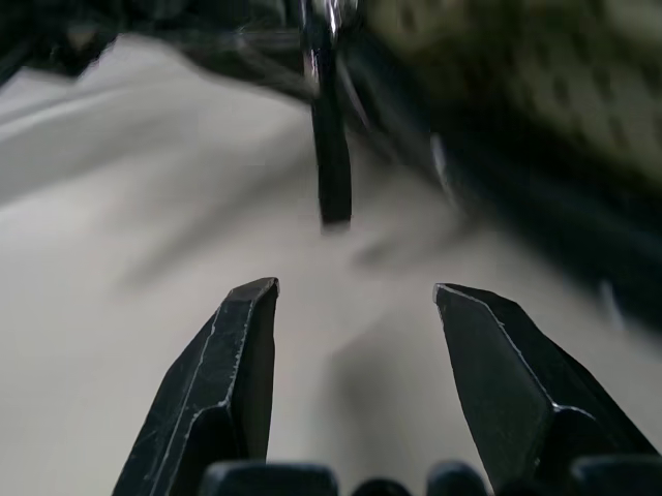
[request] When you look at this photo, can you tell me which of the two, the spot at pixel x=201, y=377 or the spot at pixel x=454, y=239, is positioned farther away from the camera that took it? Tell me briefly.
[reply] The spot at pixel x=454, y=239.
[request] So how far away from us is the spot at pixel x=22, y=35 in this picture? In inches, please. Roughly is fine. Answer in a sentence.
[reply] The camera is 5 in from the spot at pixel x=22, y=35.
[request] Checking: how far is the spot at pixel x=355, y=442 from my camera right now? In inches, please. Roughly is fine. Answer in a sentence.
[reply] I'd say 4 in.
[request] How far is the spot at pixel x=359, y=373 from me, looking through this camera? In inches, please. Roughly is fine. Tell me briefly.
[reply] Depth: 5 in.
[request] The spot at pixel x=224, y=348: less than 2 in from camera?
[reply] no
